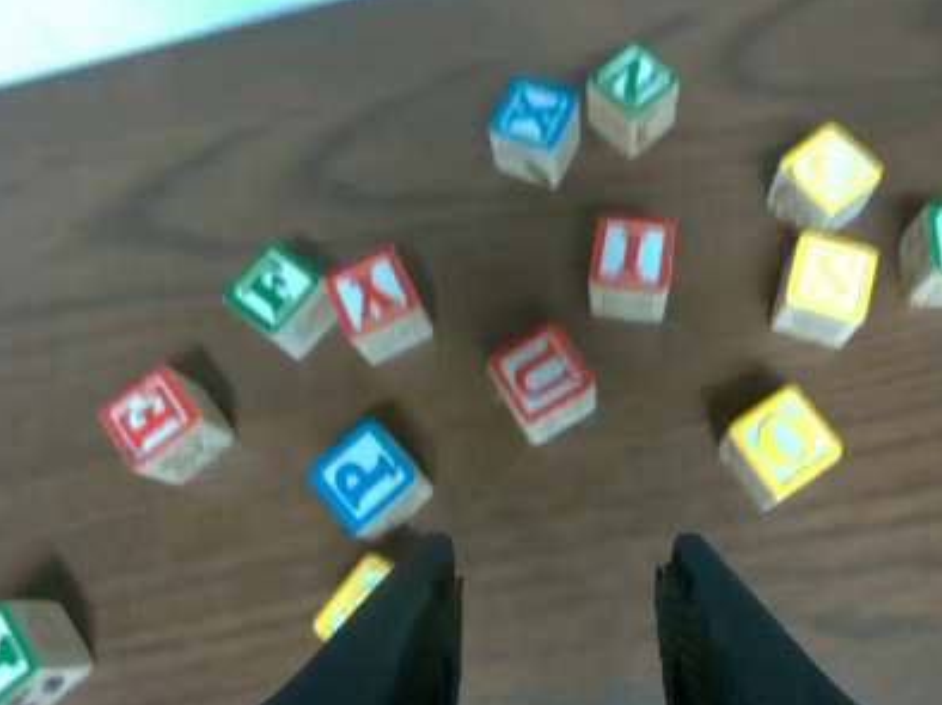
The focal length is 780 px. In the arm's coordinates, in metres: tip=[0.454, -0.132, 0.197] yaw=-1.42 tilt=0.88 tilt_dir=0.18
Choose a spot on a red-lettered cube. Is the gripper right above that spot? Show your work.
Red-lettered cube: pixel (386, 323)
Spot straight below the gripper: (571, 627)
Gap right in the picture ≈ -0.070 m
Gap up in the picture ≈ 0.107 m
Picture right, in the arm's axes = (cos(yaw), sin(yaw)) = (cos(-1.42), sin(-1.42)) = (0.150, -0.989)
Picture up, in the arm's axes = (-sin(yaw), cos(yaw)) = (0.989, 0.150)
Move = gap right × picture right + gap up × picture up = -0.070 × (0.150, -0.989) + 0.107 × (0.989, 0.150) = (0.095, 0.085) m
Goal = tip + move = (0.454, -0.132) + (0.095, 0.085) = (0.549, -0.047) m
Distance to move = √(0.095² + 0.085²) = 0.127 m
Lined up (within 0.02 m)? 0.127 ≥ 0.02, so no
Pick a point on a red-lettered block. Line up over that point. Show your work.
Red-lettered block: pixel (539, 374)
Spot straight below the gripper: (571, 627)
Gap right in the picture ≈ -0.011 m
Gap up in the picture ≈ 0.086 m
Picture right, in the arm's axes = (cos(yaw), sin(yaw)) = (cos(-1.42), sin(-1.42)) = (0.150, -0.989)
Picture up, in the arm's axes = (-sin(yaw), cos(yaw)) = (0.989, 0.150)
Move = gap right × picture right + gap up × picture up = -0.011 × (0.150, -0.989) + 0.086 × (0.989, 0.150) = (0.083, 0.024) m
Goal = tip + move = (0.454, -0.132) + (0.083, 0.024) = (0.537, -0.108) m
Distance to move = √(0.083² + 0.024²) = 0.086 m
Lined up before the move (within 0.02 m)? 0.086 ≥ 0.02, so no
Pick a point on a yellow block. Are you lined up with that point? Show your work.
Yellow block: pixel (783, 438)
Spot straight below the gripper: (571, 627)
Gap right in the picture ≈ 0.074 m
Gap up in the picture ≈ 0.061 m
Picture right, in the arm's axes = (cos(yaw), sin(yaw)) = (cos(-1.42), sin(-1.42)) = (0.150, -0.989)
Picture up, in the arm's axes = (-sin(yaw), cos(yaw)) = (0.989, 0.150)
Move = gap right × picture right + gap up × picture up = 0.074 × (0.150, -0.989) + 0.061 × (0.989, 0.150) = (0.071, -0.064) m
Goal = tip + move = (0.454, -0.132) + (0.071, -0.064) = (0.525, -0.196) m
Distance to move = √(0.071² + (-0.064)²) = 0.096 m
Lined up (within 0.02 m)? 0.096 ≥ 0.02, so no
